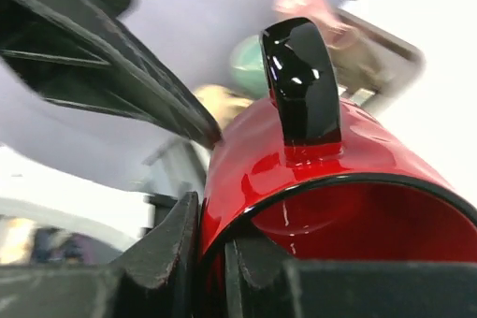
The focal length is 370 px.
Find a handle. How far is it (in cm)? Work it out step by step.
Position in the image: (298, 68)
Edge pixels: (286, 21), (319, 144)
Size in the image = sqrt((319 - 286)^2 + (144 - 21)^2) = 127 px
Physical size: about 3.2 cm
Depth = focal length * physical size / size in the image = 370 * 3.2 / 127 = 9.3 cm
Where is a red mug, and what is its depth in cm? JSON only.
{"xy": [307, 171], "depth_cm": 9.2}
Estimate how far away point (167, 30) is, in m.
0.636
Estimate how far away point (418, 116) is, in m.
0.469
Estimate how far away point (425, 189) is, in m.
0.090
